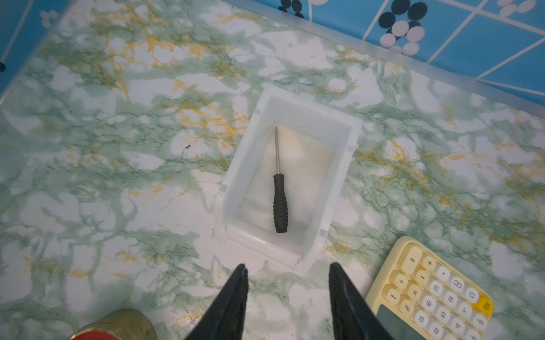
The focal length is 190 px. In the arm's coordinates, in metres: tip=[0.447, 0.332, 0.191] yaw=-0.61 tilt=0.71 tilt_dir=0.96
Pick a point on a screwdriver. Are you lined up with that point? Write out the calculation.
Screwdriver: pixel (279, 204)
Spot straight below the gripper: (283, 236)
Gap right in the image ≈ -0.005 m
Gap up in the image ≈ 0.039 m
Image right, in the arm's axes = (cos(yaw), sin(yaw)) = (cos(-0.61), sin(-0.61)) = (0.820, -0.573)
Image up, in the arm's axes = (-sin(yaw), cos(yaw)) = (0.573, 0.820)
Move = gap right × image right + gap up × image up = -0.005 × (0.820, -0.573) + 0.039 × (0.573, 0.820) = (0.018, 0.035) m
Goal = tip + move = (0.447, 0.332) + (0.018, 0.035) = (0.465, 0.367) m
Distance to move = √(0.018² + 0.035²) = 0.039 m
Lined up (within 0.02 m)? 0.039 ≥ 0.02, so no
